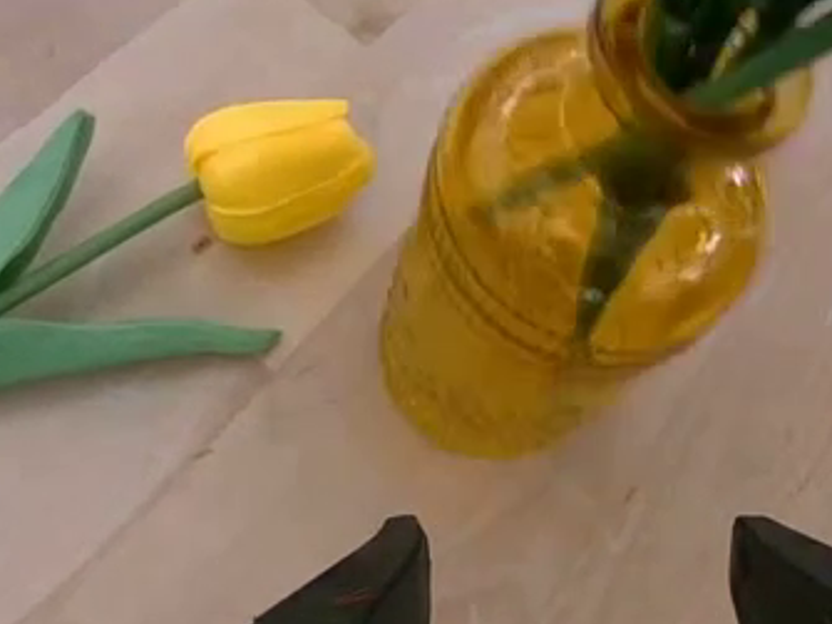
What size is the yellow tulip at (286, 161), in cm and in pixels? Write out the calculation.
True span ≈ 4.2 cm
Edges: (199, 193), (360, 135)
Apparent span = sqrt((360 - 199)^2 + (193 - 135)^2) = 171 px
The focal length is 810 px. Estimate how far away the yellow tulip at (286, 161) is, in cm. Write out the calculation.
Distance = focal length * true span / apparent span = 810 * 4.2 / 171 = 19.9 cm
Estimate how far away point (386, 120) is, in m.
0.239
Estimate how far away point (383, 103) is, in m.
0.240
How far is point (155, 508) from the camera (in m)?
0.194
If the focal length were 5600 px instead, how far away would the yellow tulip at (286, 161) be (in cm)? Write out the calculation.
Distance = focal length * true span / apparent span = 5600 * 4.2 / 171 = 137.5 cm
